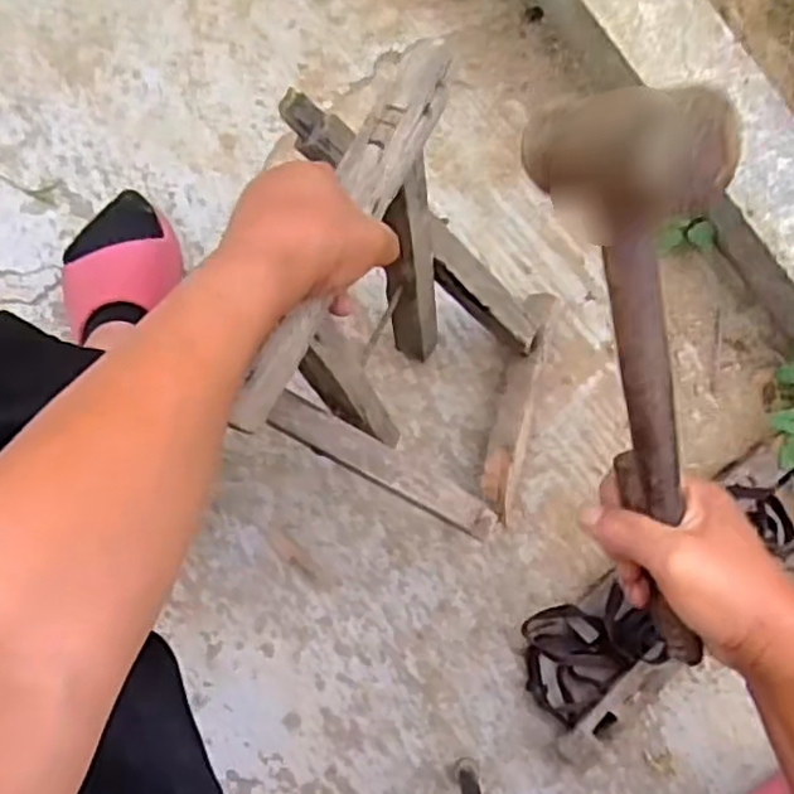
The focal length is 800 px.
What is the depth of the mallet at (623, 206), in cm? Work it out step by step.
Endpoints: (540, 112), (698, 663)
Actual size ≈ 26.3 cm
Size in pixels = √((698 − 540)² + (663 − 112)²) = 573 px
Depth = focal length × actual size / size in pixels = 800 × 26.3 / 573 = 36.7 cm
